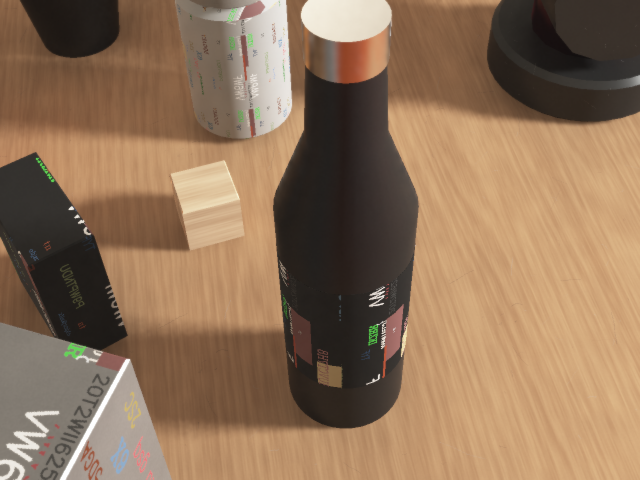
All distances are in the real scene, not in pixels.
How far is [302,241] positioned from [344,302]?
0.118 ft

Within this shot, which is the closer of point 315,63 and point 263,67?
point 315,63

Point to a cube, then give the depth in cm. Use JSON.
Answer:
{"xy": [207, 204], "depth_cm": 50.4}

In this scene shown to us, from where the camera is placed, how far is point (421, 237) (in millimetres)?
529

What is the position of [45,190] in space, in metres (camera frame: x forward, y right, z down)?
(0.439, -0.137, -0.025)

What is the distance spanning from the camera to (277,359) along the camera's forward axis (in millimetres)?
476

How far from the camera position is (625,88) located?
1.859ft

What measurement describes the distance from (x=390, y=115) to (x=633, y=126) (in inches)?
6.38

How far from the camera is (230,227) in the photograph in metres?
0.52

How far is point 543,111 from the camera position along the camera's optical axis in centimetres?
59.1

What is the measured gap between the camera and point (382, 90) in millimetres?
306

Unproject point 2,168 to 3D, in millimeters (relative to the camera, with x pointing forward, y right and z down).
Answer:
(450, -163, -37)

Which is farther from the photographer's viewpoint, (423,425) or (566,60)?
(566,60)

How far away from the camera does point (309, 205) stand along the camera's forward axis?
33.6 centimetres

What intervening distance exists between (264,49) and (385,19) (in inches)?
9.97

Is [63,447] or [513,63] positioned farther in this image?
[513,63]

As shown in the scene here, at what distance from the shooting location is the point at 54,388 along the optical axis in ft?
0.85

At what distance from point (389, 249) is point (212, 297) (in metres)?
0.18
